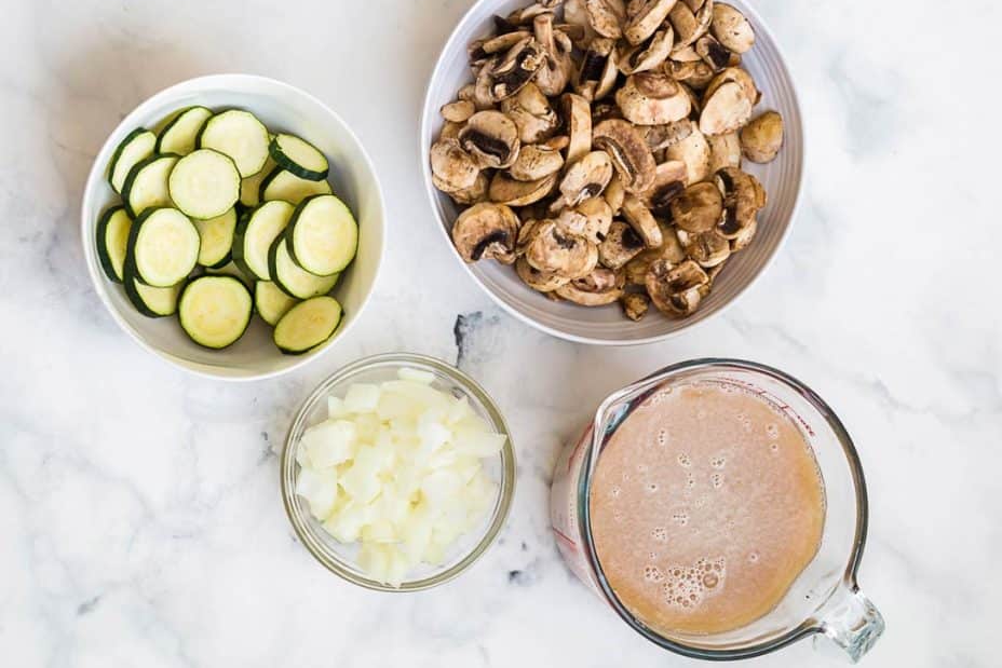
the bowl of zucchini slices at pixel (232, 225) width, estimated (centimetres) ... 15.9
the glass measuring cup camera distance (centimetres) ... 82.8
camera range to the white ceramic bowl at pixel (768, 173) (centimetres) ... 88.5
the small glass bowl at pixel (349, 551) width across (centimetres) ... 12.7
